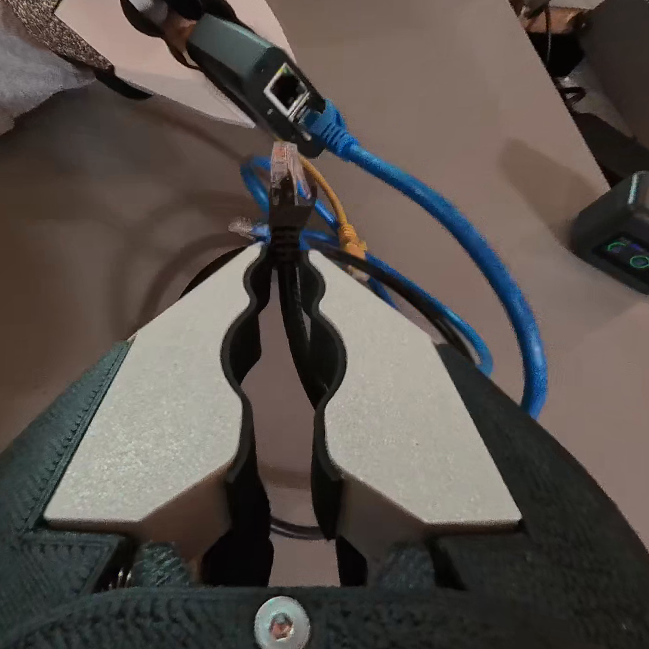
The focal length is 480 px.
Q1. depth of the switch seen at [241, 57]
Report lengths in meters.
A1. 0.165 m

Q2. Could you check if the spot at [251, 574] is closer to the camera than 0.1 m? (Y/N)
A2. N

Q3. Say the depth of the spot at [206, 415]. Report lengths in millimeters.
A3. 80 mm

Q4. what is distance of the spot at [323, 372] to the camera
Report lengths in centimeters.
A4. 10.9 cm

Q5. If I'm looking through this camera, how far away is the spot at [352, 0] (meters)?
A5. 0.423 m

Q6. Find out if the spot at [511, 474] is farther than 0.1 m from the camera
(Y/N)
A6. N

